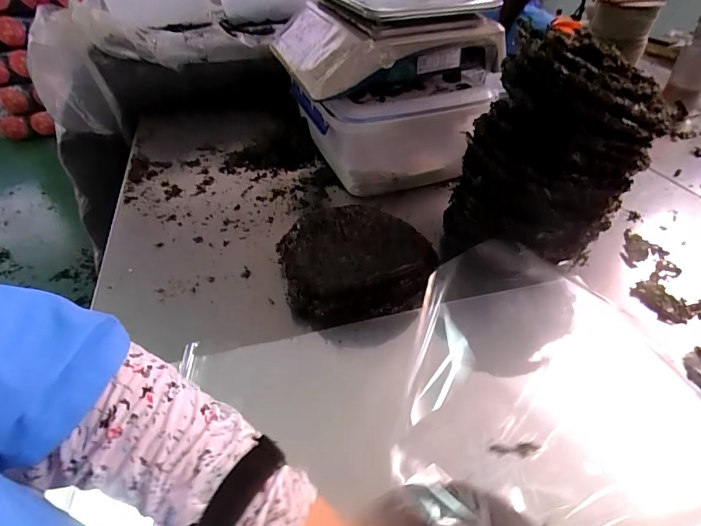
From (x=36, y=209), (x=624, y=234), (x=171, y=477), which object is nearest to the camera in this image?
(x=171, y=477)

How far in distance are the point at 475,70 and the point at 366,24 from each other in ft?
0.731

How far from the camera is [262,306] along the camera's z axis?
0.553 m

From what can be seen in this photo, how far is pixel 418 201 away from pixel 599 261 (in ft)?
1.048

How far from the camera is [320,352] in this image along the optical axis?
491mm

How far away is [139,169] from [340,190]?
443mm

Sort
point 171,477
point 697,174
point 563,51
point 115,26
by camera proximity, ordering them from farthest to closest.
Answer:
point 115,26 > point 697,174 > point 563,51 > point 171,477

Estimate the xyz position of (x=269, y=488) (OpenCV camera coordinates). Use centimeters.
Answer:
(-4.9, 13.6, 24.4)

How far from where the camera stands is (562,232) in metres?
0.522

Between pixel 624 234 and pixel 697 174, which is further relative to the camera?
pixel 697 174

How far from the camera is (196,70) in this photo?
1083 millimetres

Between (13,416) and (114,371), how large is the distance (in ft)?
0.167

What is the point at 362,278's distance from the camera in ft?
1.619

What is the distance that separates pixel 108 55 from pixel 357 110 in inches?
29.91

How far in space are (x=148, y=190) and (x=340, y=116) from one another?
0.415 meters

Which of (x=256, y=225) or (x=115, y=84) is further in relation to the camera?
(x=115, y=84)

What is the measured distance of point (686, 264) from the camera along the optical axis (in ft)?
1.949

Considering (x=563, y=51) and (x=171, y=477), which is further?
(x=563, y=51)

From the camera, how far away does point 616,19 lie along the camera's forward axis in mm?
1058

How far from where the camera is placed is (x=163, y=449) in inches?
9.46

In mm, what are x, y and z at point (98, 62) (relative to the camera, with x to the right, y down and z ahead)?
(-634, -504, 1033)

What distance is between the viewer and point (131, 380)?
0.836 feet

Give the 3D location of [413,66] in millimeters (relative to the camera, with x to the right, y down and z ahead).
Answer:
(107, -331, 686)
